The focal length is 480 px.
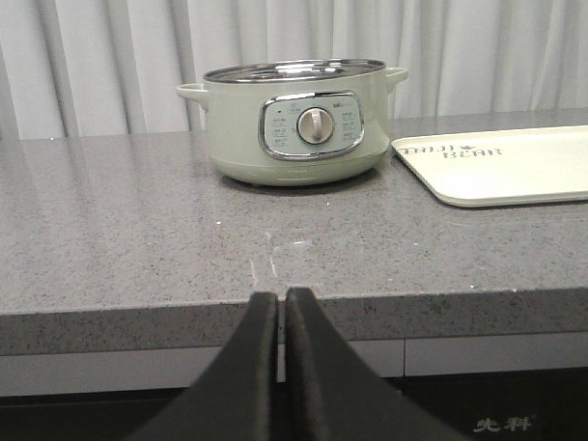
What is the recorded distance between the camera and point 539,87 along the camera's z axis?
3.081ft

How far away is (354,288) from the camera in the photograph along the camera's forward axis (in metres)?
0.37

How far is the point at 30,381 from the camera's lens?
0.40 m

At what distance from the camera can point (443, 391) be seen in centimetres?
41.5

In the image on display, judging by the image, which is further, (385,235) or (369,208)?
(369,208)

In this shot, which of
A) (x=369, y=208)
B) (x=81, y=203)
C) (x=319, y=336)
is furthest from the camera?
(x=81, y=203)

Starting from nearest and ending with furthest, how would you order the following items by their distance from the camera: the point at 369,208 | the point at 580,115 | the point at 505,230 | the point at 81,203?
the point at 505,230
the point at 369,208
the point at 81,203
the point at 580,115

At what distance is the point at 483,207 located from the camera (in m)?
0.51

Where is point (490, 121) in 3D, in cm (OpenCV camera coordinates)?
(35.9, -18.2, 88.4)

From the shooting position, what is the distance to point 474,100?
0.94 meters

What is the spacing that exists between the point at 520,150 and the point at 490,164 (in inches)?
3.26

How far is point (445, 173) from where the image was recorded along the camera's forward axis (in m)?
0.60

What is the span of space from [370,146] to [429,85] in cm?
44.2

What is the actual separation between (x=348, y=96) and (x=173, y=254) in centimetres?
25.7

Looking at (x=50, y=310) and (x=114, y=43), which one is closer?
(x=50, y=310)

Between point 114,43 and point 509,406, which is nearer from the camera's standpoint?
point 509,406

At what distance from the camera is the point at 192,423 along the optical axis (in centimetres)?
6.5

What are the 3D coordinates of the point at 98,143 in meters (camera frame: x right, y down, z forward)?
(-0.369, -0.146, 0.890)

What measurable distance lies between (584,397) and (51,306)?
44.5 cm

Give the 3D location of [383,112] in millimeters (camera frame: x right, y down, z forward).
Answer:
(111, -134, 592)

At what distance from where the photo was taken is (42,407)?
1.332 feet

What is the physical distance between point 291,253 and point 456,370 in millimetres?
166

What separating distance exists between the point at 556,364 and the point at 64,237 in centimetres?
47.0
